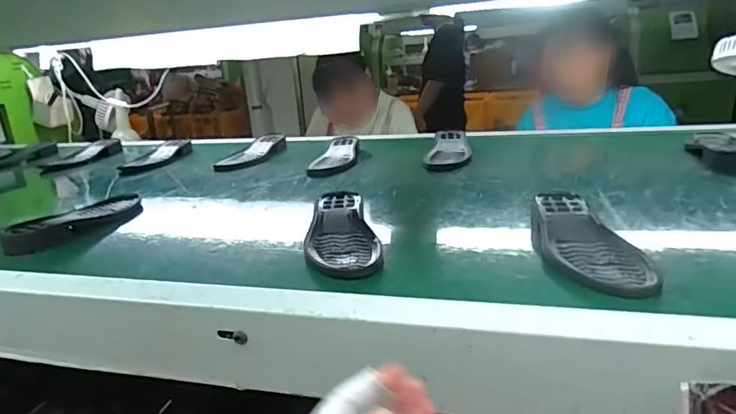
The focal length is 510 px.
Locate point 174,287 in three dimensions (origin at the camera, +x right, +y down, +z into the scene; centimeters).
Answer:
(-18.4, 7.6, 48.0)

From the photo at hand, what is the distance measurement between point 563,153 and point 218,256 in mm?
628

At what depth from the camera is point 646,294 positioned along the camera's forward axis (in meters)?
0.428

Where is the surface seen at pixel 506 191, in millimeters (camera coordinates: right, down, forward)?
(197, -22, 729)

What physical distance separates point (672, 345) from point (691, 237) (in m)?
0.234

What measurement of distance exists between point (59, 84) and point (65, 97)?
5.1 centimetres

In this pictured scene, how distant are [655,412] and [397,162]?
0.639m

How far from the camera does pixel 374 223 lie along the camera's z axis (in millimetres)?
592

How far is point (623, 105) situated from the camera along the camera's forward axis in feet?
4.748

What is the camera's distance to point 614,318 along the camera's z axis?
0.367 meters

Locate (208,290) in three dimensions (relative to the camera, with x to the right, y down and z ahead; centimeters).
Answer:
(-14.6, 7.6, 46.2)

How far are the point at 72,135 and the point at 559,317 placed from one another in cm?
183.9

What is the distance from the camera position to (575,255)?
19.12 inches

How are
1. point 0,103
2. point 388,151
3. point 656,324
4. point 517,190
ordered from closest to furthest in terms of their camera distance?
point 656,324, point 517,190, point 388,151, point 0,103

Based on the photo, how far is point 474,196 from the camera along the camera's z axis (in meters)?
0.713

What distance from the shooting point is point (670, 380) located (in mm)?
346

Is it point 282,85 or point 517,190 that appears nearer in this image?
point 517,190

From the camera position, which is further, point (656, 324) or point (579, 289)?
point (579, 289)

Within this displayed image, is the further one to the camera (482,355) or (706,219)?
(706,219)

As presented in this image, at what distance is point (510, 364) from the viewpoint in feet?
1.217

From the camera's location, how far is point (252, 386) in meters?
0.453

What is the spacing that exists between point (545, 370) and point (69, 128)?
1793mm

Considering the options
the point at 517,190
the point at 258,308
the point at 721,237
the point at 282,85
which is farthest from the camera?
the point at 282,85
